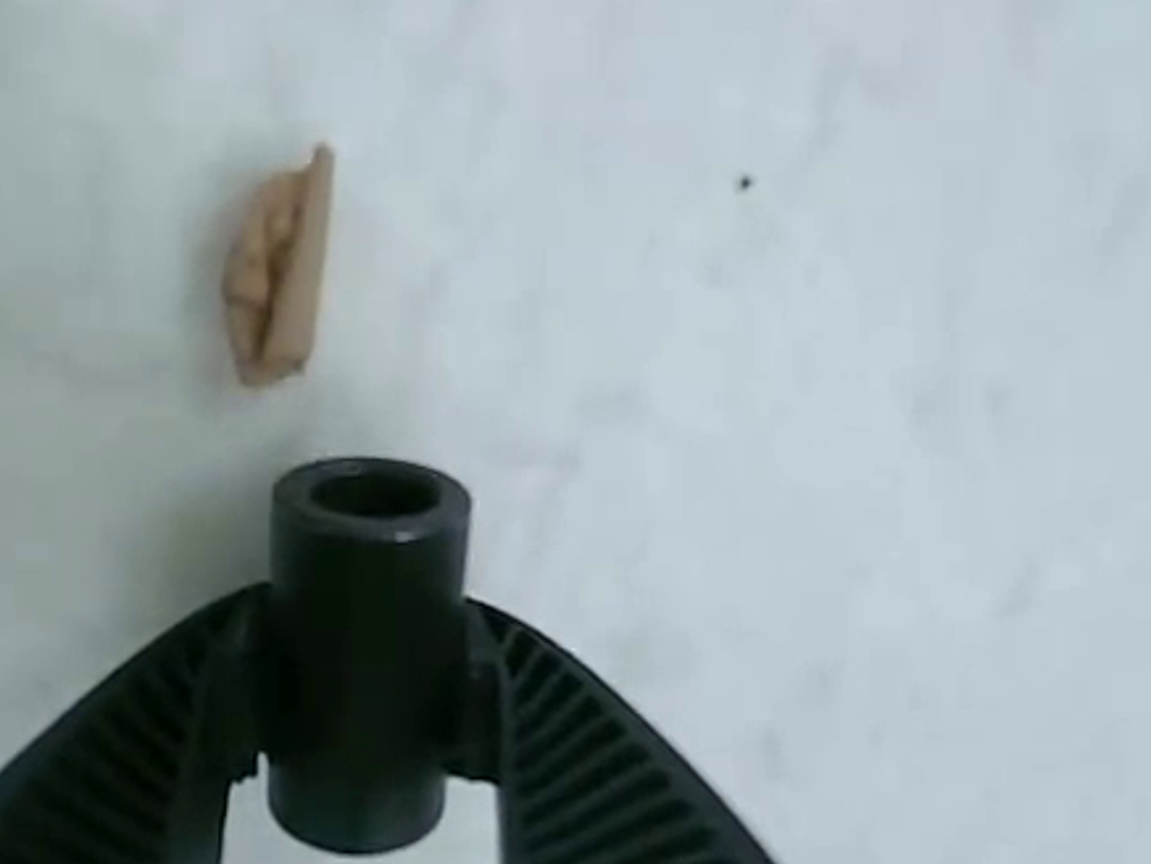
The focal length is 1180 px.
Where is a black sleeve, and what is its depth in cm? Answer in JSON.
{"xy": [364, 662], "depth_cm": 11.3}
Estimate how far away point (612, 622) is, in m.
0.134
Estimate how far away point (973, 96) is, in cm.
12.7
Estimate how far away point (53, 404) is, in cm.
11.8
